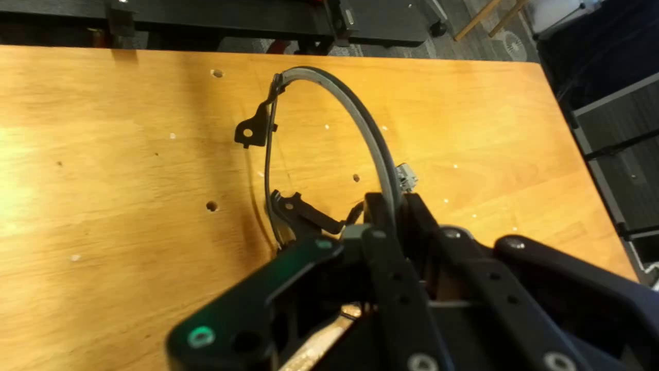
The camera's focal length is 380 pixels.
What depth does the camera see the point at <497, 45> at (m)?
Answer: That's 2.189 m.
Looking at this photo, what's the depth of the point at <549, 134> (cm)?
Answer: Roughly 64.2 cm from the viewpoint.
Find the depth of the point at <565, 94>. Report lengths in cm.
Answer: Its depth is about 234.2 cm.
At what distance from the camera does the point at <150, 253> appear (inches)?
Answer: The point at <150, 253> sits about 11.4 in away.
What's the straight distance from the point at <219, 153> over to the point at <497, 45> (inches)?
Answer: About 89.5 in apart.
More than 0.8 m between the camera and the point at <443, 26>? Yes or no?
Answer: Yes.
